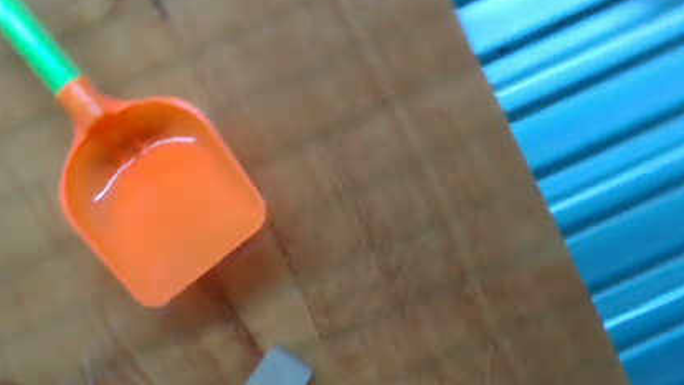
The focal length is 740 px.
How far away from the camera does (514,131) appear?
1.588 feet

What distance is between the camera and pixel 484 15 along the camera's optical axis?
1.598 feet

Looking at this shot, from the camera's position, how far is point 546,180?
1.585 feet

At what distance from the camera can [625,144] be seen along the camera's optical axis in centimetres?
48.7

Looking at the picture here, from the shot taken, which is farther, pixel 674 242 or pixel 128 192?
pixel 674 242

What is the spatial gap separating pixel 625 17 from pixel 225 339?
1.070ft

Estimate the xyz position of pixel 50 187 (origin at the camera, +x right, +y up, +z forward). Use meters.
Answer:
(-0.182, 0.003, 0.461)

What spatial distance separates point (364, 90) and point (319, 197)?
0.074m

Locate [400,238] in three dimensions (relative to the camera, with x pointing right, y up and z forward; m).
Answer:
(0.037, -0.029, 0.473)

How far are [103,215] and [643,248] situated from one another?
33.8 cm

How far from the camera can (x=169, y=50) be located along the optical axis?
0.471 metres

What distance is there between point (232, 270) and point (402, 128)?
0.460 ft

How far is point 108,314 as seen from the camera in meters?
0.458

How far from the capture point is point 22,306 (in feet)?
1.491

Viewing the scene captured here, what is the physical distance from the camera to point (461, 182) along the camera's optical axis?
1.564 ft

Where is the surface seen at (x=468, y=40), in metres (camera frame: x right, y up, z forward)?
(0.080, 0.096, 0.482)

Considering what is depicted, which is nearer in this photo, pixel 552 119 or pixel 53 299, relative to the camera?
pixel 53 299

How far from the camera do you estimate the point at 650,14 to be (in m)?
0.493

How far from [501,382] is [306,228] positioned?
0.156 meters

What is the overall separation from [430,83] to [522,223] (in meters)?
0.106

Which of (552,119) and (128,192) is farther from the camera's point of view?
(552,119)
